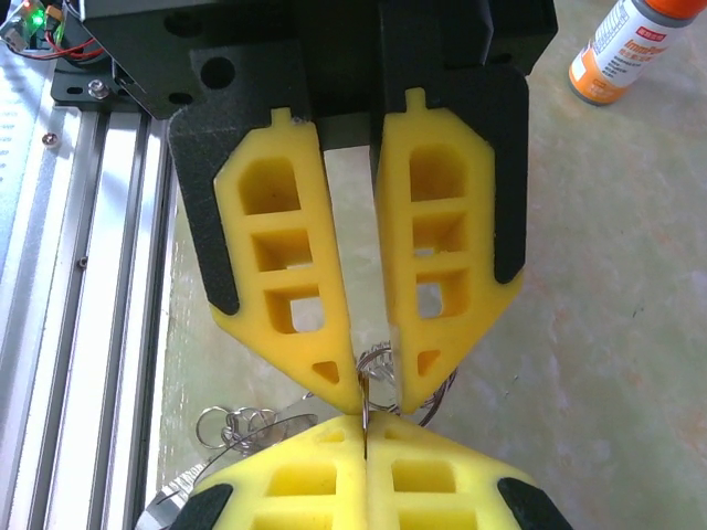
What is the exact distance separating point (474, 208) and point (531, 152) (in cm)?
31.3

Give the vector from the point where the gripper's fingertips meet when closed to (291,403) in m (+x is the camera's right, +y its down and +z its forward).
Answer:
(-0.042, 0.049, 0.172)

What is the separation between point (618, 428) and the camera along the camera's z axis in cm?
28.4

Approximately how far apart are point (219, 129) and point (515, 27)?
2.80 inches

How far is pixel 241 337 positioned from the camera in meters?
0.08

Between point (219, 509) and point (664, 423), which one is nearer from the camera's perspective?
point (219, 509)

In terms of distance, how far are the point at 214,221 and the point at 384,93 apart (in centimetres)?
3.9

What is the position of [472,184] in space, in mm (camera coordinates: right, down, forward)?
(22, -15, 80)

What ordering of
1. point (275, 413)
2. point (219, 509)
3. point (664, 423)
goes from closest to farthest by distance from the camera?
point (219, 509)
point (275, 413)
point (664, 423)

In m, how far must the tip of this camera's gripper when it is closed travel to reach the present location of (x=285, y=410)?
0.18

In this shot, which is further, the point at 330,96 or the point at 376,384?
the point at 376,384

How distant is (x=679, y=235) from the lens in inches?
13.61

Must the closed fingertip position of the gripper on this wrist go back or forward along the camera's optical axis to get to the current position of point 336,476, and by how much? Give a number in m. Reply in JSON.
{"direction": "back", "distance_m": 0.024}

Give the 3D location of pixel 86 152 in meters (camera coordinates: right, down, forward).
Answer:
(-0.196, -0.082, 0.309)

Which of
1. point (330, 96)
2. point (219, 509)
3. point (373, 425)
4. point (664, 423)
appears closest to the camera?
point (219, 509)

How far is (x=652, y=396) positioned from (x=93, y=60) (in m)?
0.48

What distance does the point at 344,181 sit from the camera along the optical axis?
32.5 centimetres

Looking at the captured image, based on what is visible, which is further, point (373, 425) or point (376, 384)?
point (376, 384)

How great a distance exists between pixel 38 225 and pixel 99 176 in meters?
0.05

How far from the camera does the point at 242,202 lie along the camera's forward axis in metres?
0.08

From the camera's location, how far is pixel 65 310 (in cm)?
27.0

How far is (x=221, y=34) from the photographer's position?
7.9 centimetres

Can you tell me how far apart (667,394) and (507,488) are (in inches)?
12.26

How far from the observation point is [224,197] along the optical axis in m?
0.08

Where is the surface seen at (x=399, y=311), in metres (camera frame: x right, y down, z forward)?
(0.008, 0.009, 0.085)

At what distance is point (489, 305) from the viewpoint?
0.280ft

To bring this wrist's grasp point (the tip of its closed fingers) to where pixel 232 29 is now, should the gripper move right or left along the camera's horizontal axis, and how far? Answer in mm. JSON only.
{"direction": "left", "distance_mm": 24}
